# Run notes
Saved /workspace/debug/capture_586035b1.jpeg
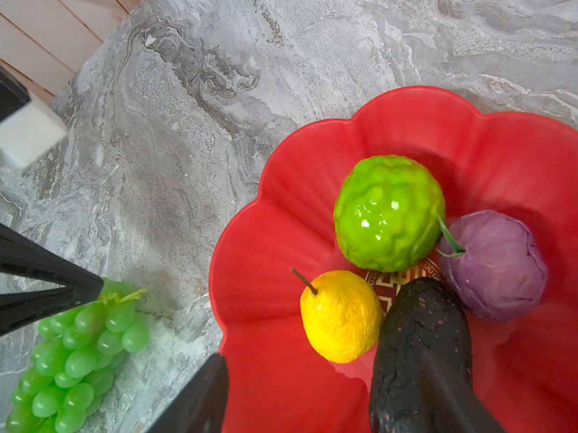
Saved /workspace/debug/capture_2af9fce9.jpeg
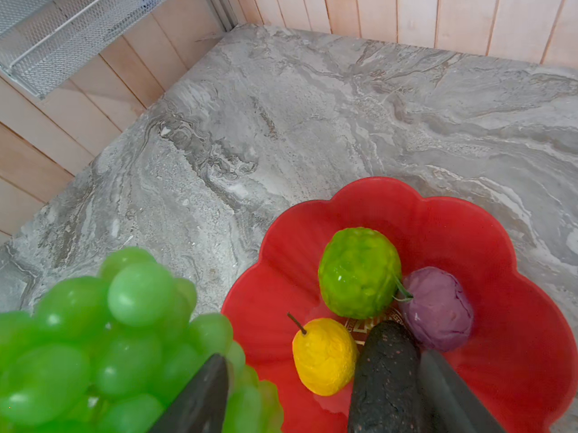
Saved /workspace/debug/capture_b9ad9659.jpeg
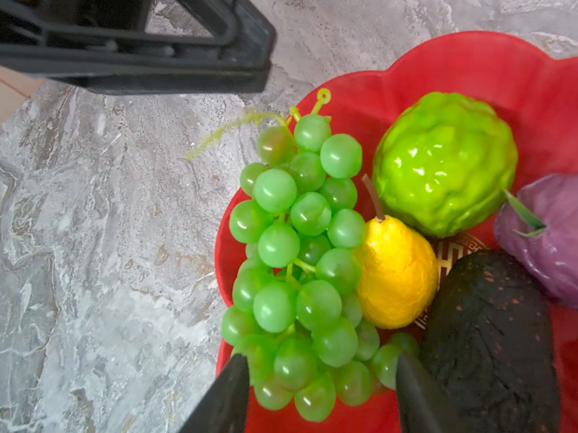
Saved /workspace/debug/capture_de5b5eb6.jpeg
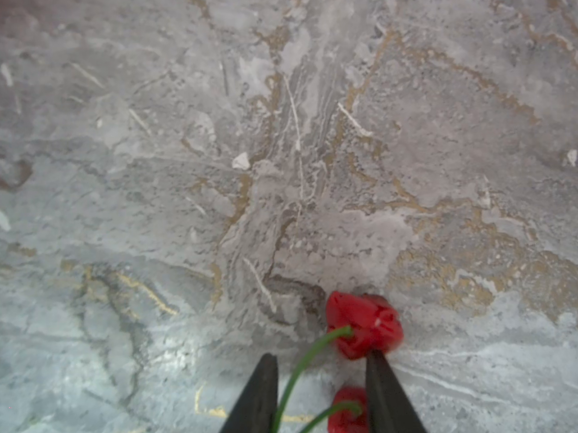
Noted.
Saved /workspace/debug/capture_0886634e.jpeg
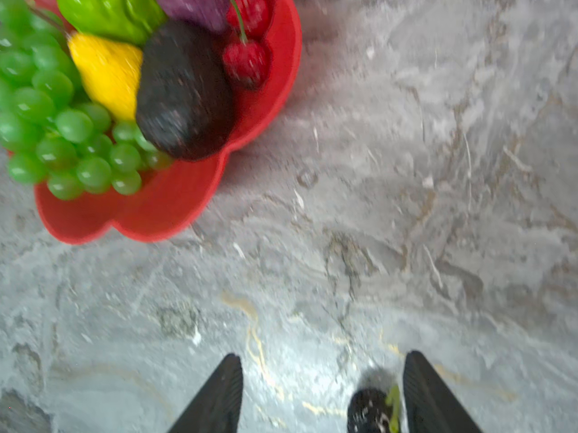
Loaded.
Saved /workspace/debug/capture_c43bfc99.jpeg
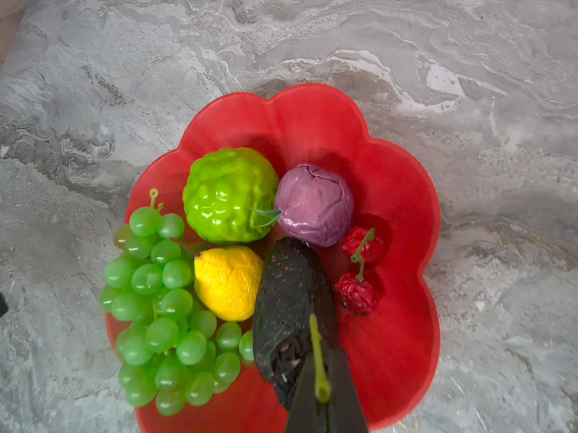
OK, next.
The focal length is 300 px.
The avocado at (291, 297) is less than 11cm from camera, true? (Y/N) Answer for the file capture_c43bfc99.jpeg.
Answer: N.
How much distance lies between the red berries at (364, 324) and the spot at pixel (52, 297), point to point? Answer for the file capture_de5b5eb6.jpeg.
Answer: I get 11cm.
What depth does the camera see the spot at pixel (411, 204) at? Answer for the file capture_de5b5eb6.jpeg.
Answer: Roughly 12cm.
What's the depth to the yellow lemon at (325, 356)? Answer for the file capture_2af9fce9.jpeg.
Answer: It's about 23cm away.
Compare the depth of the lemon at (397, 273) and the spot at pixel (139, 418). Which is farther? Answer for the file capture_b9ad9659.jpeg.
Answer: That's the spot at pixel (139, 418).
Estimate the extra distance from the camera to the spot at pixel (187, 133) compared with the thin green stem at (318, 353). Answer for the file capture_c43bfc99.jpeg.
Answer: That's about 16cm.
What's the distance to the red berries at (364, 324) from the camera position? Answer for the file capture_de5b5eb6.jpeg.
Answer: I'd say 10cm.
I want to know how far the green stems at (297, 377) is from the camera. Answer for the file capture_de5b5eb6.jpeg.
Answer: It's roughly 12cm from the lens.
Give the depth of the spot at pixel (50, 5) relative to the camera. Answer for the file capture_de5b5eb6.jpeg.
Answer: Roughly 10cm from the viewpoint.
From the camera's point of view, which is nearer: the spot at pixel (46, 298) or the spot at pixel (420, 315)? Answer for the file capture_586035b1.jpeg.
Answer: Closer: the spot at pixel (420, 315)
